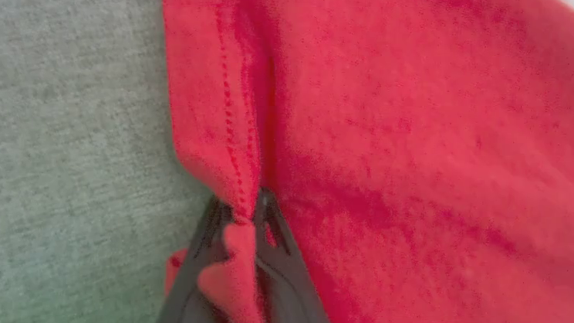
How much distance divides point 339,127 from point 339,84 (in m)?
0.011

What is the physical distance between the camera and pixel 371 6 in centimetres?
10.1

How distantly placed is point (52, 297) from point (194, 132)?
4.8 centimetres

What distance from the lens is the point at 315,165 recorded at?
9.1 centimetres

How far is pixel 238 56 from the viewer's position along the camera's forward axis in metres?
0.088

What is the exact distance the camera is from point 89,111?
7.8 cm

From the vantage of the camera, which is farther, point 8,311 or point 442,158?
point 442,158

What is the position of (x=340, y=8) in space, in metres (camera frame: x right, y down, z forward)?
(0.013, -0.038, 0.097)

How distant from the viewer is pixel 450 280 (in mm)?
100

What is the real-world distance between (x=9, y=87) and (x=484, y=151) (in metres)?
0.116

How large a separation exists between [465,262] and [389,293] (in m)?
0.022

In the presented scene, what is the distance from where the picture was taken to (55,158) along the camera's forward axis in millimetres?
76

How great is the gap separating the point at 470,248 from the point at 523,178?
24 millimetres

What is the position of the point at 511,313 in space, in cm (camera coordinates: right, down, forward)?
(5.8, 4.0, 10.5)

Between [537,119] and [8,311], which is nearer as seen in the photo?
[8,311]

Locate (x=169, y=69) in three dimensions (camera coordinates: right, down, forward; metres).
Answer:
(-0.027, -0.021, 0.084)

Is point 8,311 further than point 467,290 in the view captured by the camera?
No

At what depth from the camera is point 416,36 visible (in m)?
0.104

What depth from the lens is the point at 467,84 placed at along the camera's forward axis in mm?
108

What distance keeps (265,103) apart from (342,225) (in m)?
0.035

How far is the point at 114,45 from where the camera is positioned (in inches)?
3.18
